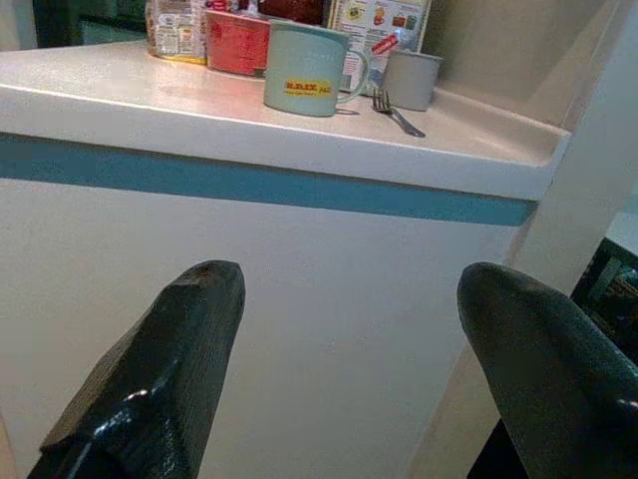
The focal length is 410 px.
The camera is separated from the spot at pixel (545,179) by 16 in.
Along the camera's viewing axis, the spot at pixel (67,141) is 13 in out.
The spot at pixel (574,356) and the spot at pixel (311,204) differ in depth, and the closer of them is the spot at pixel (574,356).
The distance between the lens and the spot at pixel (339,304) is 18 in.
